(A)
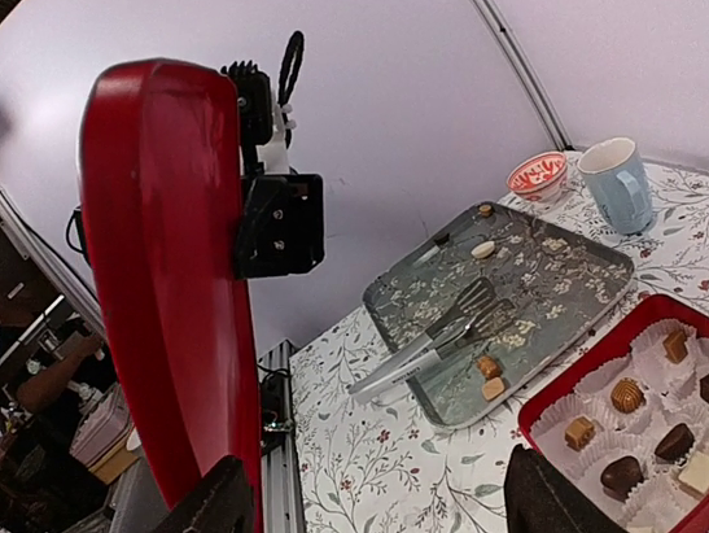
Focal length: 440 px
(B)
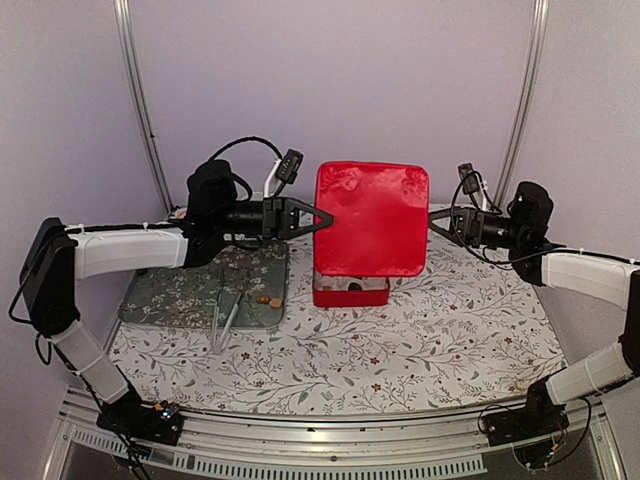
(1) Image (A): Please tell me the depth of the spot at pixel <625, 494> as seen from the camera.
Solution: Around 26.1 centimetres
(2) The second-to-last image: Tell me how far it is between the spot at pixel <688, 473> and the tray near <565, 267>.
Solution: Around 34.3 centimetres
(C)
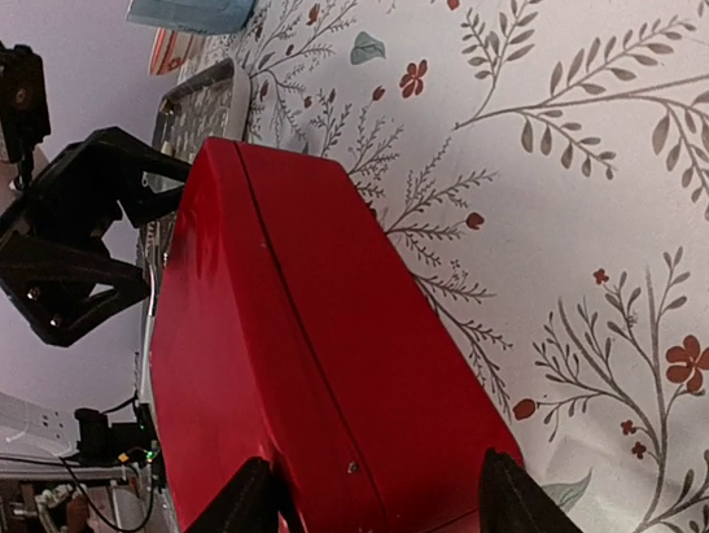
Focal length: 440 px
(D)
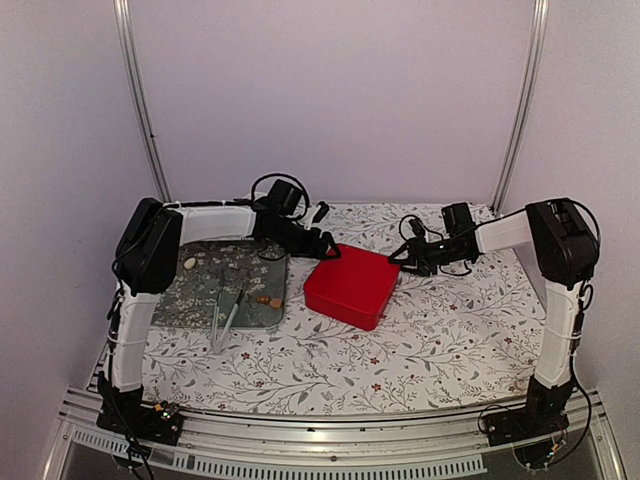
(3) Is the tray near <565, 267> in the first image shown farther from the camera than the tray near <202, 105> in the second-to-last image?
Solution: Yep
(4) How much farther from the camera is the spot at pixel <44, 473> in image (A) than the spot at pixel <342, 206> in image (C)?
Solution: 226.0 centimetres
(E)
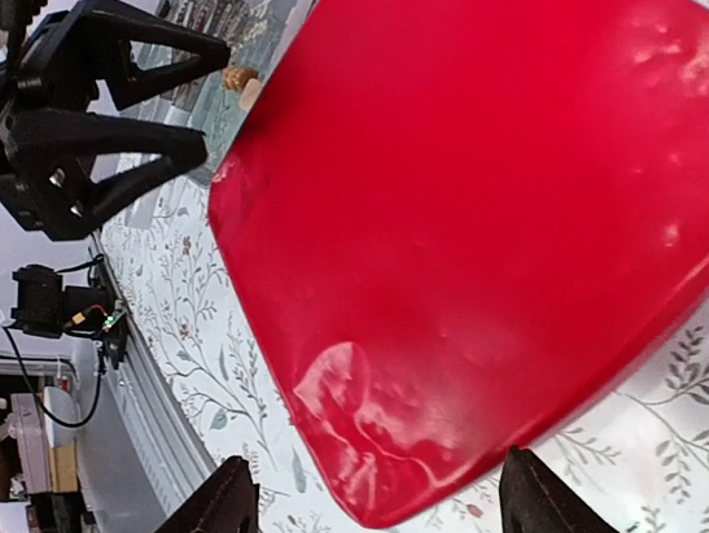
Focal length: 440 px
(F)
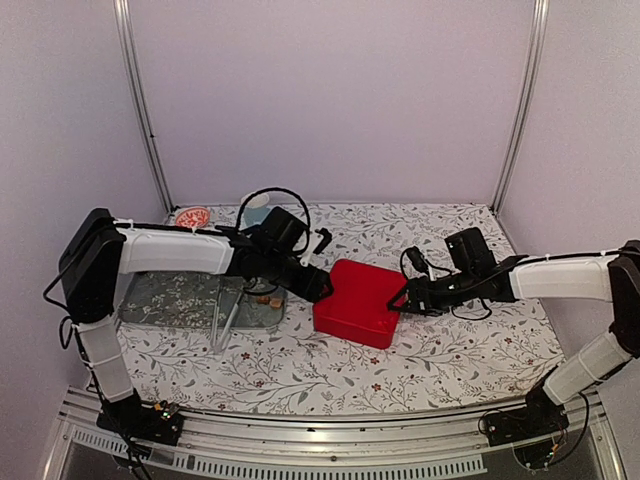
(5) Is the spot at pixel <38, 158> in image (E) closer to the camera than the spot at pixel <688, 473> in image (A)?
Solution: Yep
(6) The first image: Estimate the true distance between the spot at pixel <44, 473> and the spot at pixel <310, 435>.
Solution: Around 312.1 centimetres
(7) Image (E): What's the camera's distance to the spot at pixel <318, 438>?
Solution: Around 14.6 centimetres
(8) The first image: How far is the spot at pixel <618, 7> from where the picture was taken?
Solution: Around 45.8 centimetres
